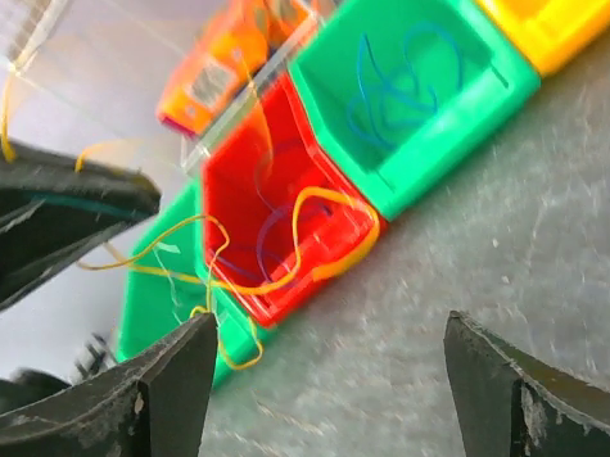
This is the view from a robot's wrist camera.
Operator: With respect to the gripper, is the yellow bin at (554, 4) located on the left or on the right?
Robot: Right.
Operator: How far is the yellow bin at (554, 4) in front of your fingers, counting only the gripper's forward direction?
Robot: 19.9 cm.
